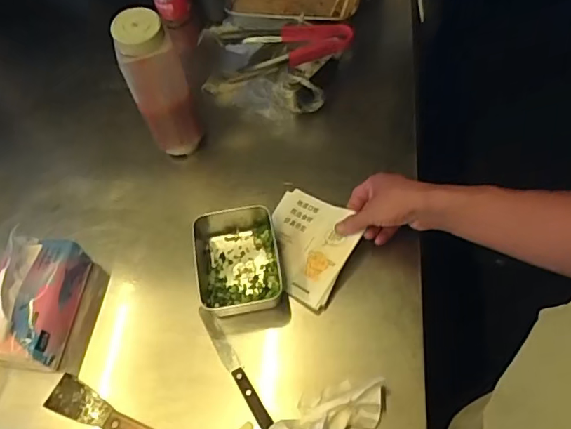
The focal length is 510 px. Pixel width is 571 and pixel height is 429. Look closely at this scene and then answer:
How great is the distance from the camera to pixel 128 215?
2.524ft

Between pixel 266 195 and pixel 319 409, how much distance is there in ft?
1.038

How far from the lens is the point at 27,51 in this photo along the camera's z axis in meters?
1.281

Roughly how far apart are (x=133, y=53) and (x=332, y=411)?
0.488 metres

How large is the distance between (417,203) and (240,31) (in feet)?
1.404

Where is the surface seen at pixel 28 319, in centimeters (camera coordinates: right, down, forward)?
(-30.8, 12.6, 60.0)

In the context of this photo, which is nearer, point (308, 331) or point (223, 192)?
point (308, 331)

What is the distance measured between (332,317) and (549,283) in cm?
26.4

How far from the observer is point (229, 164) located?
32.53 inches

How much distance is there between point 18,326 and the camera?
0.599m

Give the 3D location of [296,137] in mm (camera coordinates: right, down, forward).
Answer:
(18, -123, 825)

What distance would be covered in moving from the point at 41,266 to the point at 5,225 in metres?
0.230

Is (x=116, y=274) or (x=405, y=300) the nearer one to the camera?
(x=405, y=300)

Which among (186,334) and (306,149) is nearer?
(186,334)

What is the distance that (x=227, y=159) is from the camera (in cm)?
83.7

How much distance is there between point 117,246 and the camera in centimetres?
72.0

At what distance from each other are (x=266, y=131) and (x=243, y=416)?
1.429 feet

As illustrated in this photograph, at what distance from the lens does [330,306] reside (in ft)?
2.212

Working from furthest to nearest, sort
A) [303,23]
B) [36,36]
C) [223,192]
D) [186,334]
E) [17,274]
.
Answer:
[36,36]
[303,23]
[223,192]
[186,334]
[17,274]

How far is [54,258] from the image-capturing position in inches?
25.56

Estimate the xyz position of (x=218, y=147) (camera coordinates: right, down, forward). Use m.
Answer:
(-0.117, -0.115, 0.894)

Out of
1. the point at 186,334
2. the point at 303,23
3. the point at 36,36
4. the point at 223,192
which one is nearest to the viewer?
the point at 186,334

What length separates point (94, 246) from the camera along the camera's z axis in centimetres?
71.5
